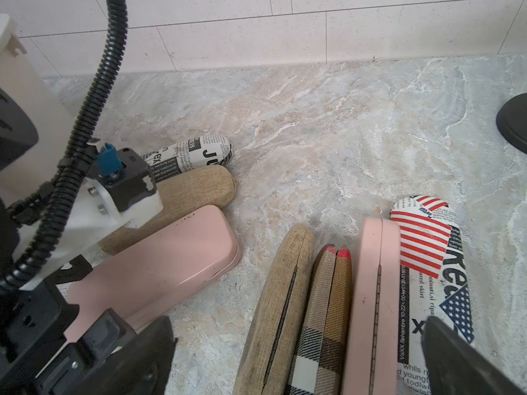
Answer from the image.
In order to align with the newspaper-print case at (193, 150), should the arm translate left or right? Use a full sentence.
=> Relative to the end effector, the newspaper-print case at (193, 150) falls on the left.
How much more must the gripper move forward for its fingers to be level with the newspaper-print case at (193, 150)? Use a full sentence.
=> Along the tool axis, the newspaper-print case at (193, 150) sits beyond the tool tip by 25.1 cm.
